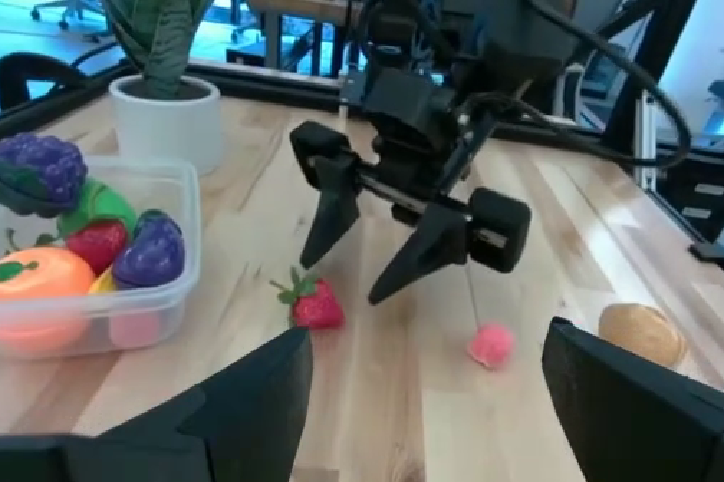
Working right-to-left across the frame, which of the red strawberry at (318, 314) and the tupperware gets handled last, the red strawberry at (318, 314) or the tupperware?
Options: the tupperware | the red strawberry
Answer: the tupperware
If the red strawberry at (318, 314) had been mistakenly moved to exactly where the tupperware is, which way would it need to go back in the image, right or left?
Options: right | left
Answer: right
